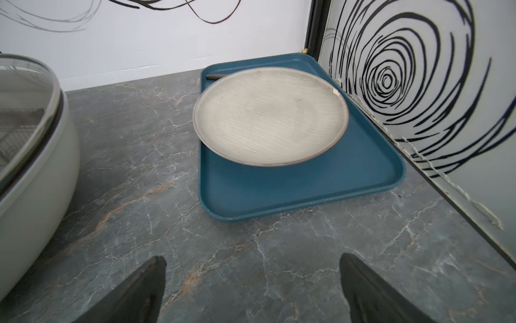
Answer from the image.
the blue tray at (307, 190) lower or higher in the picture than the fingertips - Higher.
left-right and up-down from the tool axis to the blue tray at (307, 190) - Right by 0.056 m and down by 0.024 m.
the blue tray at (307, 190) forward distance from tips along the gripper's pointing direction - 0.097 m.
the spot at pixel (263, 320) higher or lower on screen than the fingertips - Lower.
